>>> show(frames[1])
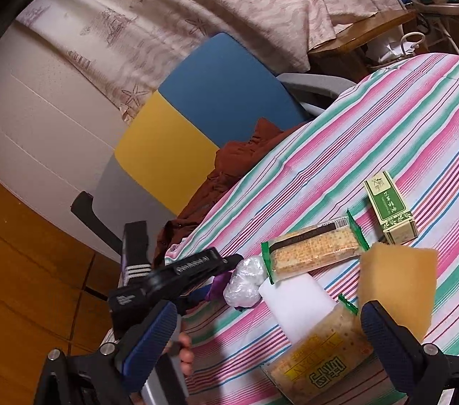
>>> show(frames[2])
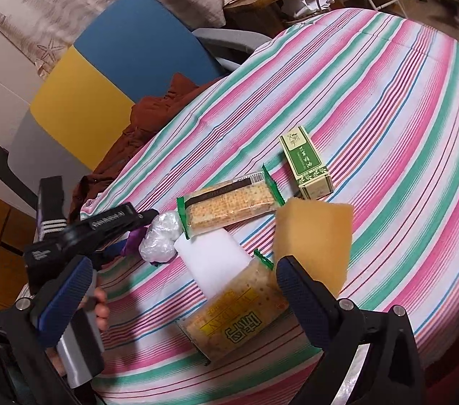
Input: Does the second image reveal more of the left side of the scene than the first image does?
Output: no
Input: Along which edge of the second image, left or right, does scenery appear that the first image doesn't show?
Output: right
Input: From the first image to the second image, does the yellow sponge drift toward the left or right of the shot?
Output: left
